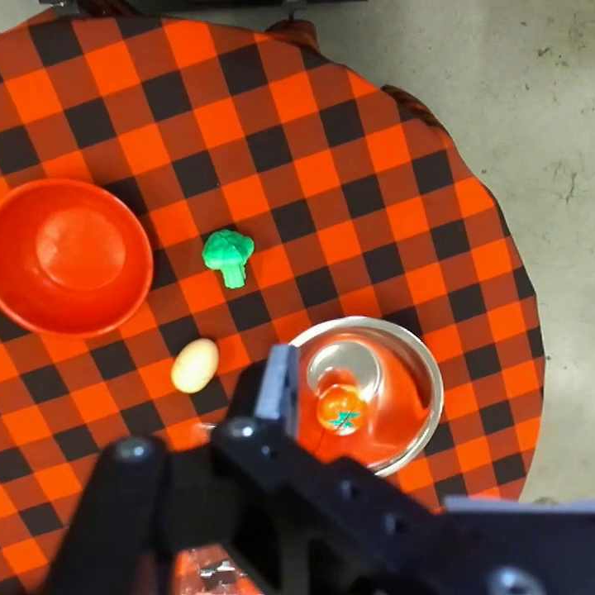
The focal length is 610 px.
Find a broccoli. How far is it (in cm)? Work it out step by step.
Location: (227, 254)
Edges: (201, 251), (246, 263)
Size in pixels = sqrt((246 - 201)^2 + (263 - 251)^2) = 47 px
Actual size: about 4.9 cm
Distance = focal length * actual size / size in pixels = 610 * 4.9 / 47 = 63.6 cm
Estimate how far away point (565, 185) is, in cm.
141.9
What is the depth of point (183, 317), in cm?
67.1
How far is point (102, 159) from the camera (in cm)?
61.2
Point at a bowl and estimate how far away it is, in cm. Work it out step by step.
Location: (67, 256)
Edges: (56, 334), (73, 179)
Size in pixels = sqrt((73 - 56)^2 + (334 - 179)^2) = 156 px
Actual size: about 15.9 cm
Distance = focal length * actual size / size in pixels = 610 * 15.9 / 156 = 62.2 cm
